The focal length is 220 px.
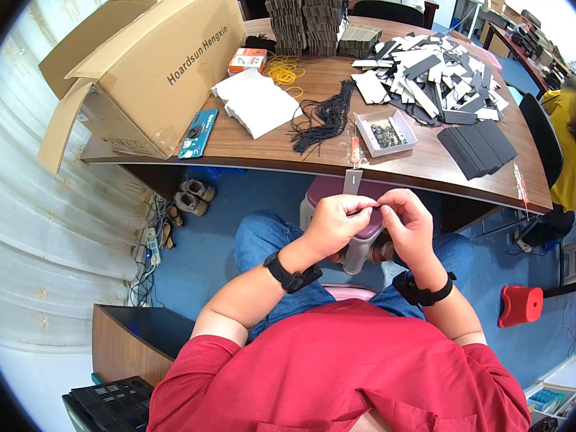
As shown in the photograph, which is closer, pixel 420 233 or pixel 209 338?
pixel 209 338

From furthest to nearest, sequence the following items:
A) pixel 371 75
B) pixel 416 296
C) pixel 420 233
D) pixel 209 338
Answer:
pixel 371 75 → pixel 416 296 → pixel 420 233 → pixel 209 338

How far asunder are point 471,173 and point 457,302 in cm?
27.9

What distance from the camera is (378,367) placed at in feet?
0.590

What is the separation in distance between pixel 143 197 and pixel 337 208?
135.8cm

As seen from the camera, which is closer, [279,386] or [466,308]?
[279,386]

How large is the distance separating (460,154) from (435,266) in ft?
0.938

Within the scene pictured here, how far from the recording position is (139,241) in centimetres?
117.8

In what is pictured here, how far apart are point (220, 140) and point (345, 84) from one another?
0.348 metres

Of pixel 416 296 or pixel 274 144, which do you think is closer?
pixel 416 296

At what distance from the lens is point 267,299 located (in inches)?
12.73

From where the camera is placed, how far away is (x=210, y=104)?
21.57 inches

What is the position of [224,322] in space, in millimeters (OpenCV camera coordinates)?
(-95, 157, 294)

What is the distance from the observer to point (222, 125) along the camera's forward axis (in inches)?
20.03

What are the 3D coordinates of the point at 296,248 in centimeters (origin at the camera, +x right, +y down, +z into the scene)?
(1.2, 4.6, 31.5)

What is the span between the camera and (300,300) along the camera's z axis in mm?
499

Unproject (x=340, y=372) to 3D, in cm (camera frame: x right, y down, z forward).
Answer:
(5.0, 15.9, 17.9)

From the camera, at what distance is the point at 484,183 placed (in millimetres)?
355

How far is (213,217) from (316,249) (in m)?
1.084

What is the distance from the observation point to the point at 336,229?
29.3cm

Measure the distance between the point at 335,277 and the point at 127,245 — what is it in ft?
3.994

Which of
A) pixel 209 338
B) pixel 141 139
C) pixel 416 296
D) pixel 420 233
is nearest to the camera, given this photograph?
pixel 209 338

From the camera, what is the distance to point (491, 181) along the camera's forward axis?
13.80 inches
